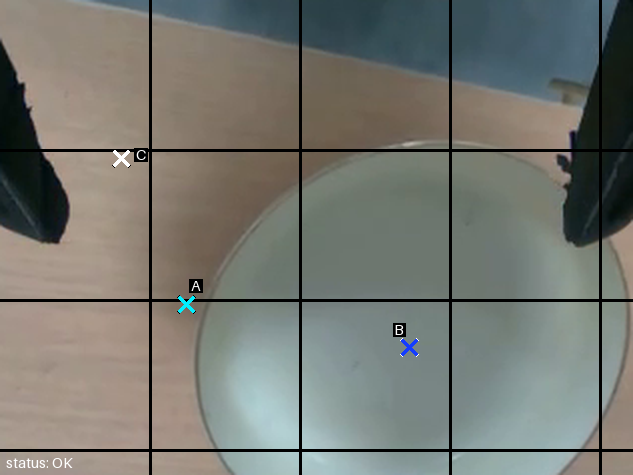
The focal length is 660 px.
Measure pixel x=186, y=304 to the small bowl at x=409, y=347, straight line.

7.9 cm

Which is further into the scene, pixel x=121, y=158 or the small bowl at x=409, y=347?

the small bowl at x=409, y=347

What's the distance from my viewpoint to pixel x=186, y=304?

22.2 cm

